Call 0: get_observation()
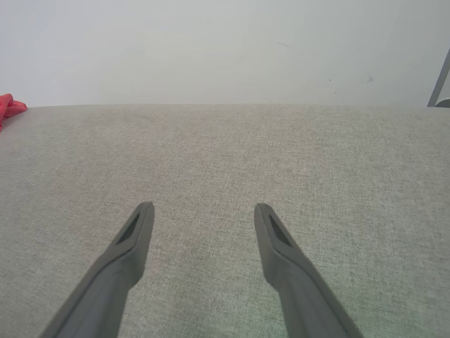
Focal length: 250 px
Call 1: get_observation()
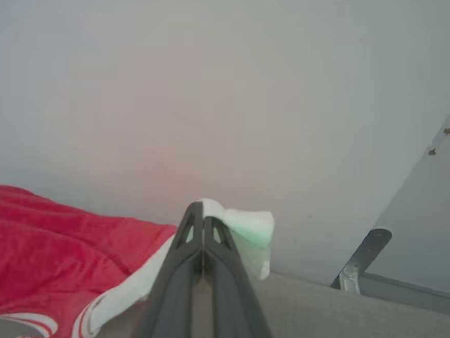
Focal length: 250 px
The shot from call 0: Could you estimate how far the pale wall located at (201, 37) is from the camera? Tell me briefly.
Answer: Depth: 473 mm.
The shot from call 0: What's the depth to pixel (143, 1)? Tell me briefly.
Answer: Somewhere near 452 mm.
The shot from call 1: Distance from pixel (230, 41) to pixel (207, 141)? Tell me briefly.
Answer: That's roughly 142 mm.
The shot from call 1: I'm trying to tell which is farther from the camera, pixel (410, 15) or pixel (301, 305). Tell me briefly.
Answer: I think pixel (301, 305).
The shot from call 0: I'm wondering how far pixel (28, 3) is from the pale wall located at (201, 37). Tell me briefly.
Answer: I get 400 mm.
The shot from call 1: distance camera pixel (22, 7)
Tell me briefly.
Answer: The depth is 289 mm.
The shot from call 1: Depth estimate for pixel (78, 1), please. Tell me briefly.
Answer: Roughly 282 mm from the viewpoint.
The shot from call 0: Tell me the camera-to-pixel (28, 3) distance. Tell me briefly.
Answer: That's 499 mm.
